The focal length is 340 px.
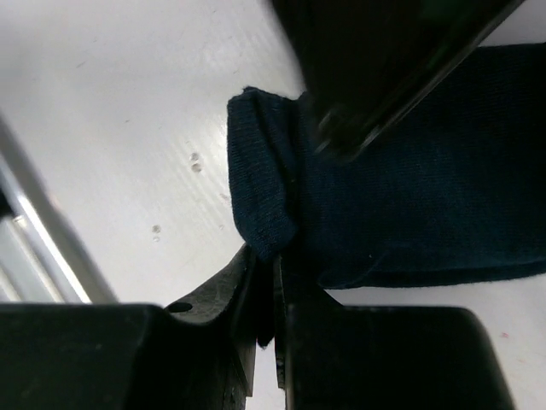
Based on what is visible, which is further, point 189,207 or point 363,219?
point 189,207

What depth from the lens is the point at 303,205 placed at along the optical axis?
13.6 centimetres

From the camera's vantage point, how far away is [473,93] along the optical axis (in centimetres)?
12.0

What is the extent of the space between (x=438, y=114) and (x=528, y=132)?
1.21 inches

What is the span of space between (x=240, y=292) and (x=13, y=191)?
17.5cm

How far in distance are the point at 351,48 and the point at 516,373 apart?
0.146 metres

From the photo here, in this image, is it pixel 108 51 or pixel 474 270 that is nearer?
pixel 474 270

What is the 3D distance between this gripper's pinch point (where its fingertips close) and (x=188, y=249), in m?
0.043

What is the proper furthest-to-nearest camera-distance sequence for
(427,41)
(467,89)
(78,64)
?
(78,64)
(467,89)
(427,41)

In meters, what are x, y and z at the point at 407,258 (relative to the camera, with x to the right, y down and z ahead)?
(0.050, 0.022, 0.131)

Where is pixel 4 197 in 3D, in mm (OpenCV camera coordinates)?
(-157, -3, 189)

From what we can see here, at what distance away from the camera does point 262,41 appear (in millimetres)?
142

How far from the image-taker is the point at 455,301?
0.138 m

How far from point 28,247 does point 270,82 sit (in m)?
0.166

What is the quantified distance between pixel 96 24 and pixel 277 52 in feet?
0.305

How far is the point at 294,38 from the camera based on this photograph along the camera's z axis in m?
0.080

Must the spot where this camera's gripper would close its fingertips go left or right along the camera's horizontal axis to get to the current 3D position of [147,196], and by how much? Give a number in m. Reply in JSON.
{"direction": "left", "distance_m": 0.061}

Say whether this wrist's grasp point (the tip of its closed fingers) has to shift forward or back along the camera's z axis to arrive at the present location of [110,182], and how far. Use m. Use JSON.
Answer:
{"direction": "forward", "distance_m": 0.022}

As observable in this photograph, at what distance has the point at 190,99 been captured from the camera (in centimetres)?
15.4

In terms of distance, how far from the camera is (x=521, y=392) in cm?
13.6

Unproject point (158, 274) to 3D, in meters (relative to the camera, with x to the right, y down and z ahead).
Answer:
(-0.063, 0.037, 0.172)

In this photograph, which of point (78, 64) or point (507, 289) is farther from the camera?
point (78, 64)

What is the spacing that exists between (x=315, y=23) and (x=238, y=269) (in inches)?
2.74

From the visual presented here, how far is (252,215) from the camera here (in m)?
0.129

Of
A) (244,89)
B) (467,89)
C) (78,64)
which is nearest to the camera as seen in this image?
(467,89)

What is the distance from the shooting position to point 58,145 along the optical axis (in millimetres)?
176

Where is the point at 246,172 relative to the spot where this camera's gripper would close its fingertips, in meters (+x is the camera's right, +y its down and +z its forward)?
(-0.008, -0.031, -0.018)
